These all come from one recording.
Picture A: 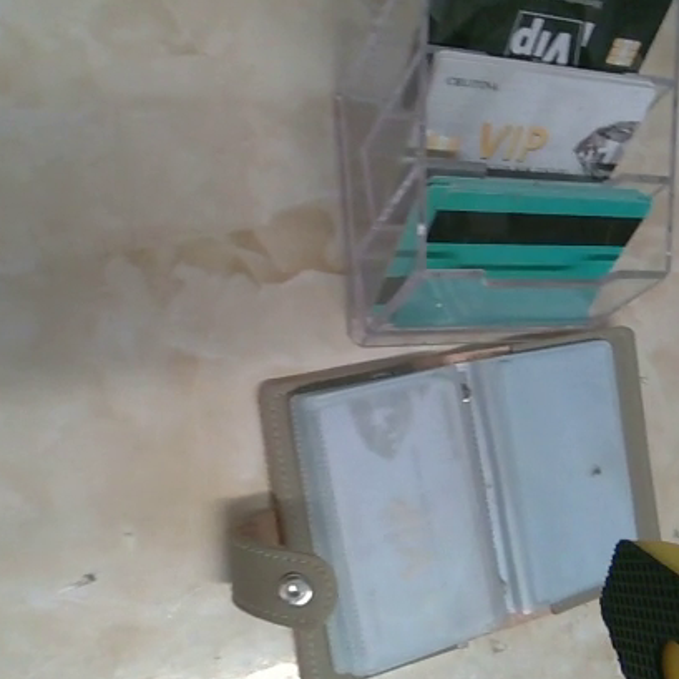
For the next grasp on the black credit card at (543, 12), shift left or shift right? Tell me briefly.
I'd say right.
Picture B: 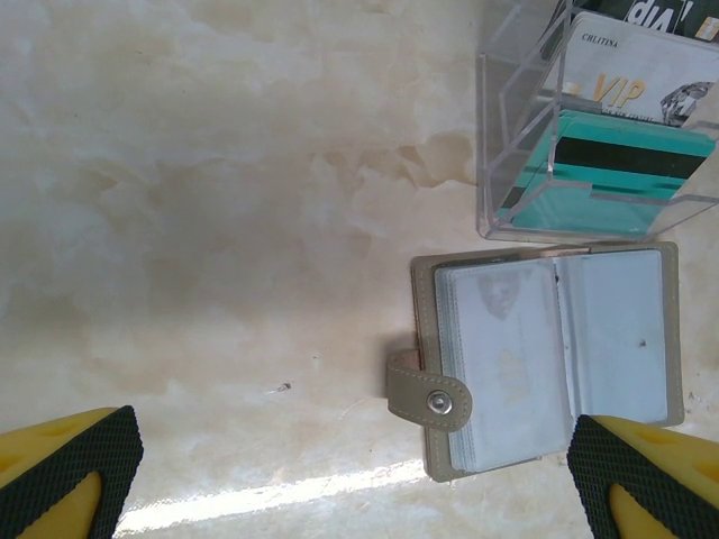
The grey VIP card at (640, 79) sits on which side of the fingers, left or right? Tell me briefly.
Right!
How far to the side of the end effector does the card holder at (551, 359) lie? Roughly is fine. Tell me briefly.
It's 10cm right.
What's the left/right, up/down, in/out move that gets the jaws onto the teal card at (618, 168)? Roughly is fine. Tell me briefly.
12cm right, 3cm up and 13cm forward in the gripper frame.
